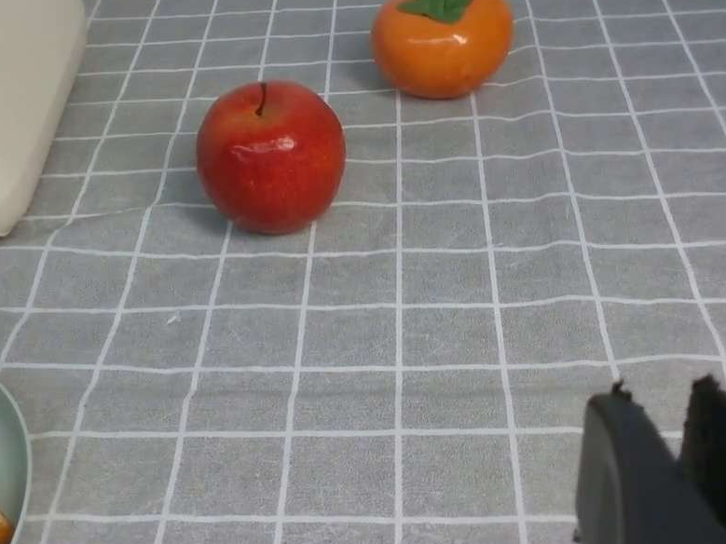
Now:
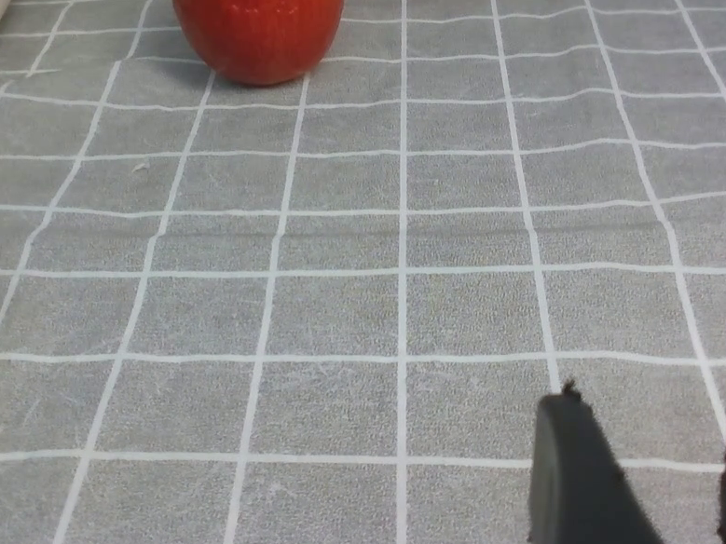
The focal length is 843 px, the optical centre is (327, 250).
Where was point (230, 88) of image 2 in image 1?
[247, 234]
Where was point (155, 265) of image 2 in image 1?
[189, 426]
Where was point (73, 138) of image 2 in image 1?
[113, 289]
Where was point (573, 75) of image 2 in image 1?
[546, 224]
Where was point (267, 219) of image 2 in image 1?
[283, 375]
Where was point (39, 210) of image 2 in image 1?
[88, 368]
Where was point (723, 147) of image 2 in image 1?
[674, 303]
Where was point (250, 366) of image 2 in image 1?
[272, 527]
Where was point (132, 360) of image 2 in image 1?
[174, 521]
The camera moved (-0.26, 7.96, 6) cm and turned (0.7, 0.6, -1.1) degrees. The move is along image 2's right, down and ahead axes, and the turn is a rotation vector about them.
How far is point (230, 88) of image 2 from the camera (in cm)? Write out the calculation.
In image 1: (247, 234)
Lens distortion: small
Without the rotation = (247, 234) rotated by (-0.7, -0.6, 1.1) degrees = (238, 243)
Disparity in y = 243 - 88 = 155 px
Pixels from centre = 243 - 250 = -7 px
Depth = (focal length × move down - pixels from centre × move ahead) / disparity = (843 × 7.96 - (-7) × 6) / 155 = (6710.28 - (-42)) / 155 = 6752.28 / 155 = 43.6 cm
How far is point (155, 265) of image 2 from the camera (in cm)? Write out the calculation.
In image 1: (189, 426)
Lens distortion: small
Without the rotation = (189, 426) rotated by (-0.7, -0.6, 1.1) degrees = (176, 434)
Disparity in y = 434 - 265 = 169 px
Pixels from centre = 434 - 250 = 184 px
Depth = (focal length × move down - pixels from centre × move ahead) / disparity = (843 × 7.96 - 184 × 6) / 169 = (6710.28 - 1104) / 169 = 5606.28 / 169 = 33.2 cm
